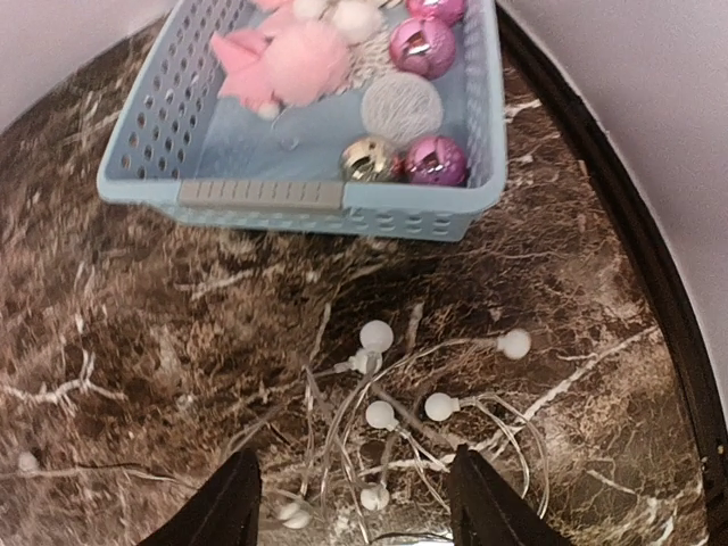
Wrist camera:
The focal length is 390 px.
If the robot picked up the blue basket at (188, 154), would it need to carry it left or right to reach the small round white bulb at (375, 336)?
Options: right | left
right
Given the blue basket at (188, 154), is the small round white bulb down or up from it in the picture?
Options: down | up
down
